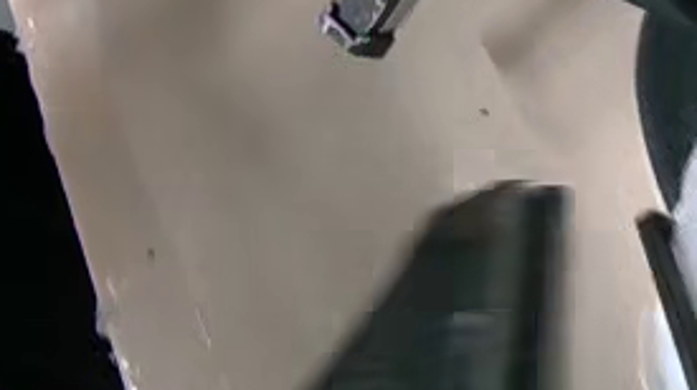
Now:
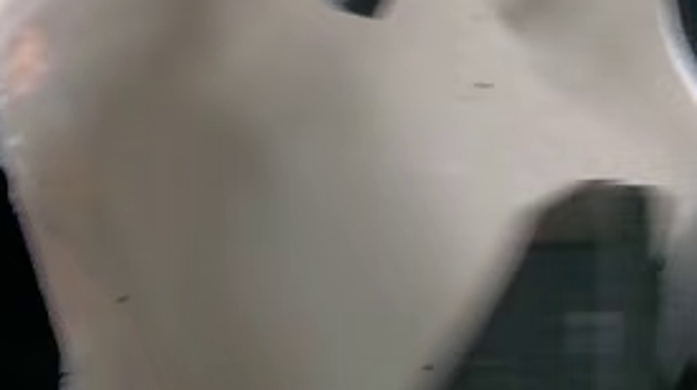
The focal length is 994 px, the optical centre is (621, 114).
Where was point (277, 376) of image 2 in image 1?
[285, 344]
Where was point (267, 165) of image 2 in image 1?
[280, 152]
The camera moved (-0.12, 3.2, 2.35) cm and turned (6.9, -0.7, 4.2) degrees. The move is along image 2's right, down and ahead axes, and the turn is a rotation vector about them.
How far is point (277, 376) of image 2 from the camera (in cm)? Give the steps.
In image 1: (285, 344)
Lens distortion: small
Without the rotation = (285, 344) rotated by (-6.9, 0.7, -4.2) degrees = (309, 498)
Disparity in y = 498 - 376 = 122 px
Pixels from centre = 498 - 114 = 384 px
Depth = (focal length × move down - pixels from centre × move ahead) / disparity = (994 × 3.2 - 384 × 2.35) / 122 = (3180.8 - 902.4) / 122 = 2278.4 / 122 = 18.7 cm
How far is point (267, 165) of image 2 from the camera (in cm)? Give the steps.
In image 1: (280, 152)
Lens distortion: small
Without the rotation = (280, 152) rotated by (-6.9, 0.7, -4.2) degrees = (297, 297)
Disparity in y = 297 - 165 = 132 px
Pixels from centre = 297 - 114 = 183 px
Depth = (focal length × move down - pixels from centre × move ahead) / disparity = (994 × 3.2 - 183 × 2.35) / 132 = (3180.8 - 430.05) / 132 = 2750.75 / 132 = 20.8 cm
